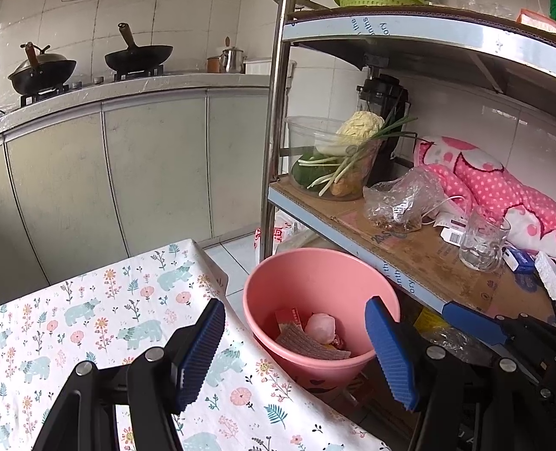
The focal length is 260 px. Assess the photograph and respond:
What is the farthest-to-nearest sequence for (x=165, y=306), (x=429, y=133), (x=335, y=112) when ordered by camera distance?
(x=335, y=112)
(x=429, y=133)
(x=165, y=306)

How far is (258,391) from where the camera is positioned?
0.768ft

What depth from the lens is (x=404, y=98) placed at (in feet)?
1.693

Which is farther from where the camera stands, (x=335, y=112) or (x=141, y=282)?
(x=335, y=112)

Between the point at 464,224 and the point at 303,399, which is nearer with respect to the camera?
the point at 303,399

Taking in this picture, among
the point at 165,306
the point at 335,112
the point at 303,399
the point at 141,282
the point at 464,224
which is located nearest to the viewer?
the point at 303,399

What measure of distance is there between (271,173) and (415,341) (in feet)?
1.902

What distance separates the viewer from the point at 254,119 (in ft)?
3.382

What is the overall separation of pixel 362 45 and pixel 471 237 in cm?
58.9

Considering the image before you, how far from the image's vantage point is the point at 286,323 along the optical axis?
447 mm

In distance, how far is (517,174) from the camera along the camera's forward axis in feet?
1.446

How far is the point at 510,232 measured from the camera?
0.399 meters

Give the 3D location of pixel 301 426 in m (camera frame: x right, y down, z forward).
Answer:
(0.018, 0.190, 0.198)

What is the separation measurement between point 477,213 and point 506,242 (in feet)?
0.635

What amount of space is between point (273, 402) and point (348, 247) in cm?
32.0

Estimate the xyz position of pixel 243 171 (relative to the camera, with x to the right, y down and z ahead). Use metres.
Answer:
(-0.148, -0.235, 1.121)

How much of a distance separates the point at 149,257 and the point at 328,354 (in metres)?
0.334

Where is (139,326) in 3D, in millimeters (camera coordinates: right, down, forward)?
(-183, 128, 292)

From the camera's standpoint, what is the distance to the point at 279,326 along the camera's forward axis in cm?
44.2

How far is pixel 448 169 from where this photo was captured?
1.624 ft

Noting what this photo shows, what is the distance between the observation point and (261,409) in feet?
0.710

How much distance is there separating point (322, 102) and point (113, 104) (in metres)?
0.761
